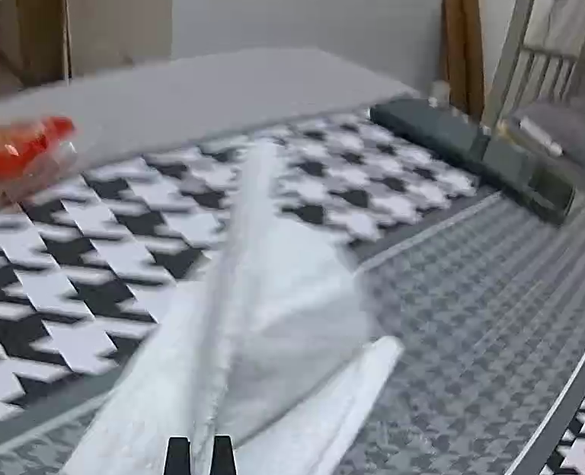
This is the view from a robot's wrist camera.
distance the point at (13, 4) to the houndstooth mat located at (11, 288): 2742 millimetres.
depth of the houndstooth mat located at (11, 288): 162 millimetres.
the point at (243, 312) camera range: 133 millimetres.
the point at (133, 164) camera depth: 247 millimetres.
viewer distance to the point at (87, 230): 197 millimetres.
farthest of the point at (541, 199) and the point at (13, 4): The point at (13, 4).
